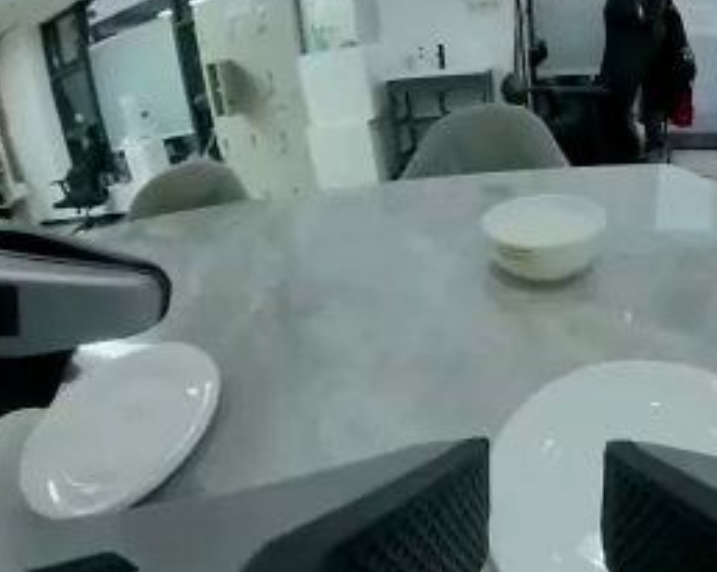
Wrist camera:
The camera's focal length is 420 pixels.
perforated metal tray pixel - Not in frame
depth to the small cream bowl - 28.4 cm
